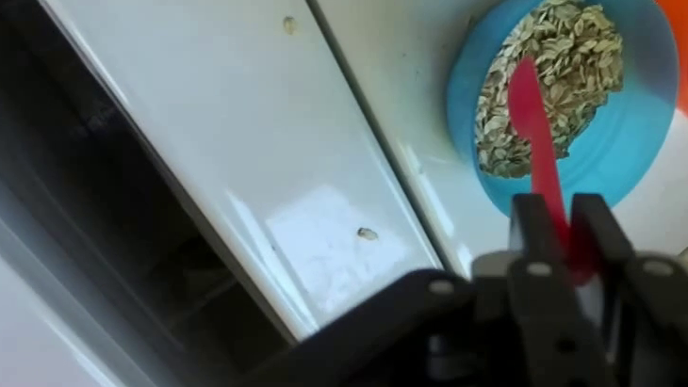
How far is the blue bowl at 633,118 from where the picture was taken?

33.7 cm

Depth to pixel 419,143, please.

33.0 cm

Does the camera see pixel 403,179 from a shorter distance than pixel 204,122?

no

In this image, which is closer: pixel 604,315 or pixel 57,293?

pixel 604,315

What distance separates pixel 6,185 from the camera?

35.1 cm

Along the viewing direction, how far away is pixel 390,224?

34.0 cm

